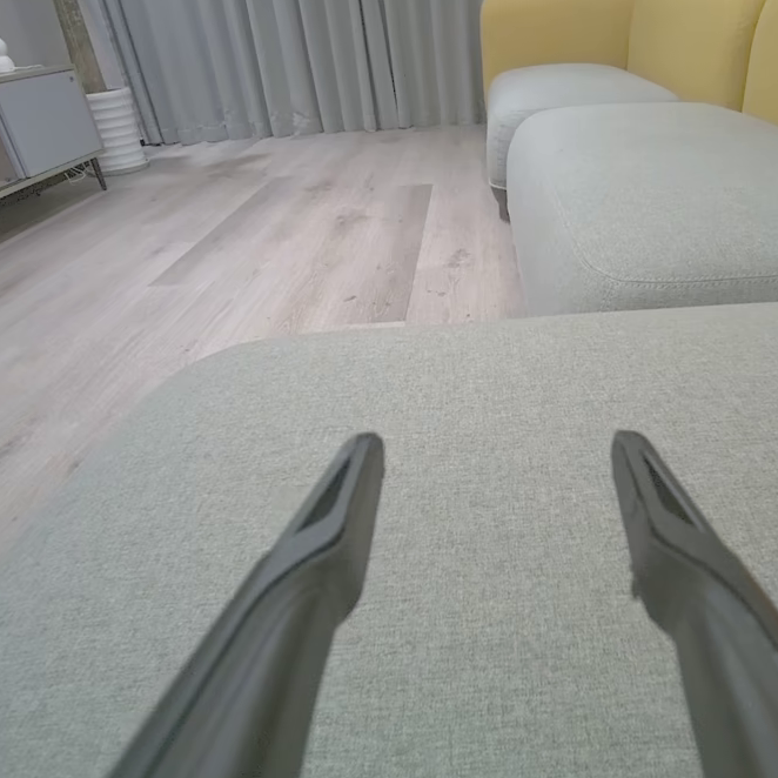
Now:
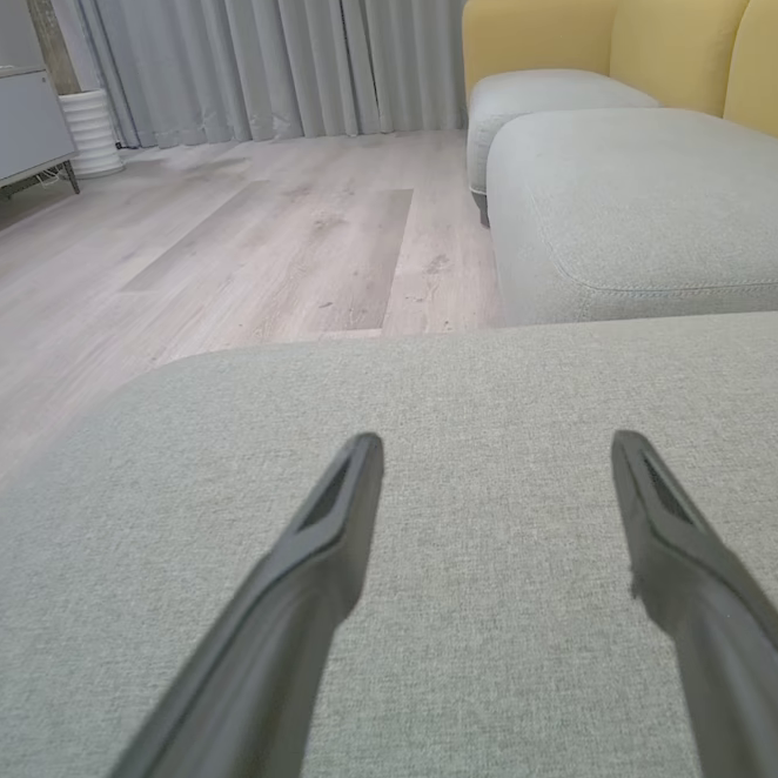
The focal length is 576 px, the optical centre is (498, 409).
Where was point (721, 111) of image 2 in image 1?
[739, 105]
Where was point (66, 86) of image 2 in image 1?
[92, 84]
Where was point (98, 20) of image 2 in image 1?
[121, 19]
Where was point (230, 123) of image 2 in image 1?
[251, 120]
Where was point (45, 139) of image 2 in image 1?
[73, 137]
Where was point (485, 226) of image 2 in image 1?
[505, 220]
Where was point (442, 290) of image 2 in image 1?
[463, 284]
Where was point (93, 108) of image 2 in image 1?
[118, 106]
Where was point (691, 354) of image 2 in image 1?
[713, 340]
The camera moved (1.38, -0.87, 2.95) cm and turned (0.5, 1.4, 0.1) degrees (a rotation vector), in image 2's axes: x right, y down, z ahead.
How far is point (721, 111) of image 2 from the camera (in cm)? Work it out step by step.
Match in image 1: (739, 105)
Lens distortion: small
Without the rotation = (739, 105) rotated by (-0.5, -1.4, -0.1) degrees = (721, 114)
Shift in y = 114 - 111 = 3 px, too small to triangulate
Depth: about 149.1 cm
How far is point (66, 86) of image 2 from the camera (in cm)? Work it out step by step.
Match in image 1: (92, 84)
Lens distortion: too large to triangulate
Depth: about 252.2 cm
